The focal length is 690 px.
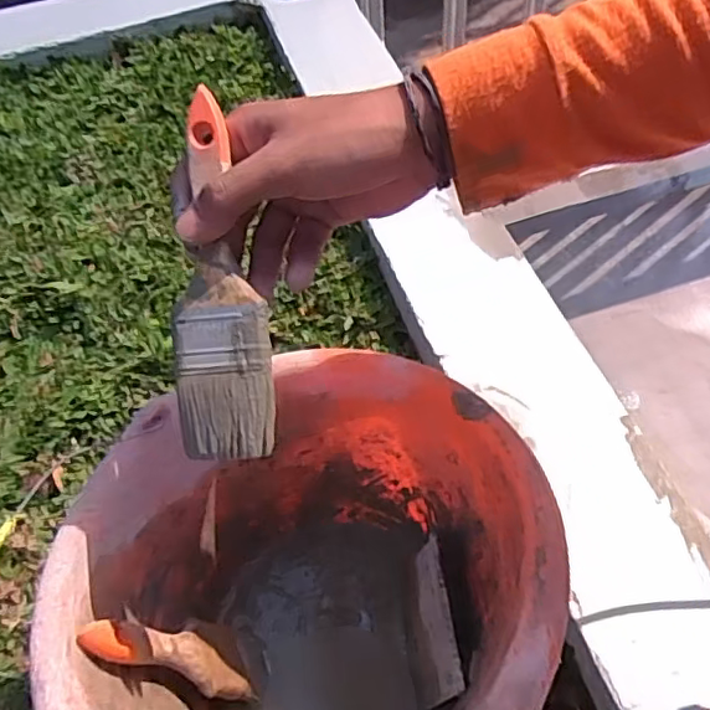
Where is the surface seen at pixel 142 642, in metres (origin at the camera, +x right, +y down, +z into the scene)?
(-0.125, 0.168, 0.405)

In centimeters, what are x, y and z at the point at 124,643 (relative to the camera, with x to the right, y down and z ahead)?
(-13.1, 16.4, 39.3)

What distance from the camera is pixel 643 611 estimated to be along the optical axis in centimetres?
47.8

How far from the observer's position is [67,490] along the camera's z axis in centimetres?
61.6

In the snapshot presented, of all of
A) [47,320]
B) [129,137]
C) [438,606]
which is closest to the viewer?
[438,606]

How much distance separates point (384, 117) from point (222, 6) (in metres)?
0.75

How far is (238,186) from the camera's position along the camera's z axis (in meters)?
0.32

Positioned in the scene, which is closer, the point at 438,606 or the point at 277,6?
the point at 438,606

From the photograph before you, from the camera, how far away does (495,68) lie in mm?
319

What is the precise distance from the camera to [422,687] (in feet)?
1.56

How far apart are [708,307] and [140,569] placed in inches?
53.74

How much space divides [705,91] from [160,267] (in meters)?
0.56

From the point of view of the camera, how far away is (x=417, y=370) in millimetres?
446

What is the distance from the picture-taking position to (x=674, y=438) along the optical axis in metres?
1.27

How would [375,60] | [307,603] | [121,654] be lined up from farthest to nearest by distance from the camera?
[375,60] > [307,603] > [121,654]

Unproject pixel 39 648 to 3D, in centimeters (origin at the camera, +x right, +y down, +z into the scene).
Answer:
(-16.4, 15.2, 35.9)

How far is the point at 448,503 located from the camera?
1.585 ft

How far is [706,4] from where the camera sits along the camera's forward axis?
30.6 cm

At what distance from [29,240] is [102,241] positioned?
7.7 centimetres

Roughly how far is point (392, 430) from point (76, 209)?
513mm

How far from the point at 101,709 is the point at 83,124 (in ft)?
2.40

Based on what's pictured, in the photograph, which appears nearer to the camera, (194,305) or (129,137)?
(194,305)
